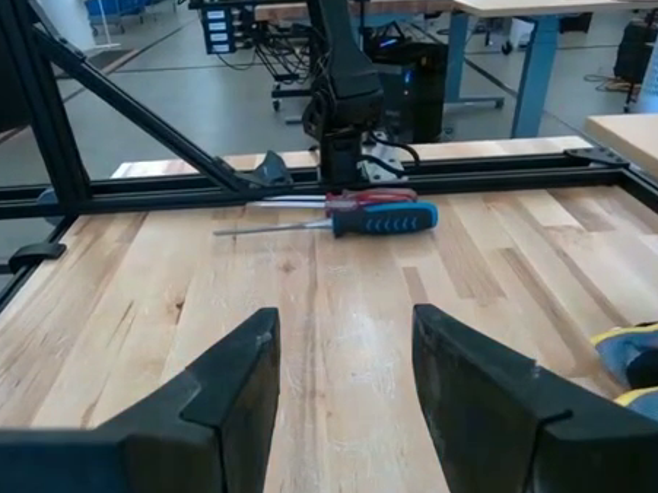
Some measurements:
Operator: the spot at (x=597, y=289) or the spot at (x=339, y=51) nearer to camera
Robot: The spot at (x=597, y=289).
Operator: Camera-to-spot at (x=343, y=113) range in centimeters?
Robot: 56.1 centimeters.
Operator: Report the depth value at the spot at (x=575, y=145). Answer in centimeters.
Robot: 73.5 centimeters.
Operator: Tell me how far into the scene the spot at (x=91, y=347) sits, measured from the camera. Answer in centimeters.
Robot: 40.6 centimeters.
